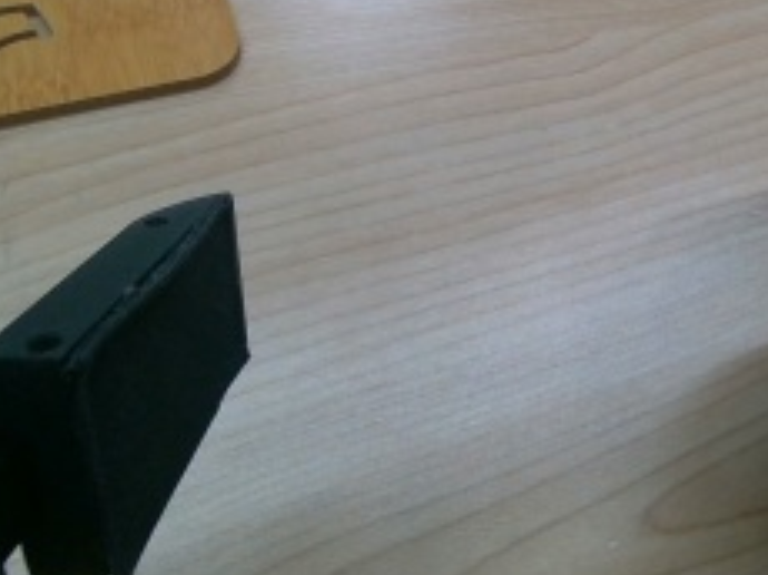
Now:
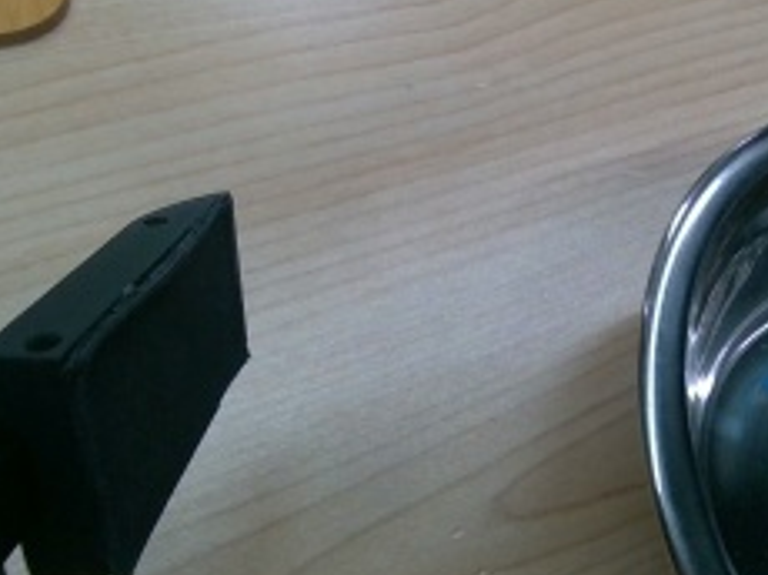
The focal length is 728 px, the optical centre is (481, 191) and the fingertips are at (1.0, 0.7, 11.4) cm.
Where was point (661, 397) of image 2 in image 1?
out of view
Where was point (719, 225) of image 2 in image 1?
out of view
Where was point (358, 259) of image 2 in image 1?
[508, 287]
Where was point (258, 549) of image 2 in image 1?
[436, 548]
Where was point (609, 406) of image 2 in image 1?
[744, 431]
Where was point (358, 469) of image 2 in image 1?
[520, 479]
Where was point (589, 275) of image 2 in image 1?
[719, 307]
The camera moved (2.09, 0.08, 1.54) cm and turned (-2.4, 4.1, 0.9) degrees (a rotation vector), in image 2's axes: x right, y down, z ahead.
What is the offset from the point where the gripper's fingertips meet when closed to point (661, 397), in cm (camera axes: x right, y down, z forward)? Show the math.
Match in image 1: out of view, so can't triangulate
Estimated depth ~ 10.4 cm
Right of the camera = (x - centre x) * depth / focal length = (661 - 481) * 10.4 / 728 = 2.6 cm
Down from the camera = (y - centre y) * depth / focal length = (397 - 191) * 10.4 / 728 = 2.9 cm
From the fingertips = (right, down, depth) - fingertips = (2.6, 2.9, 10.4) - (1.0, 0.7, 11.4) = (1.6, 2.2, -1.0) cm
Between the fingers? no
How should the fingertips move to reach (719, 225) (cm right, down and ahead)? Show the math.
Match in image 1: out of view, so can't triangulate
Estimated depth ~ 12.4 cm
Right of the camera = (x - centre x) * depth / focal length = (719 - 481) * 12.4 / 728 = 4.1 cm
Down from the camera = (y - centre y) * depth / focal length = (225 - 191) * 12.4 / 728 = 0.6 cm
From the fingertips = (right, down, depth) - fingertips = (4.1, 0.6, 12.4) - (1.0, 0.7, 11.4) = (3.1, -0.1, 1.0) cm
Between the fingers? maybe
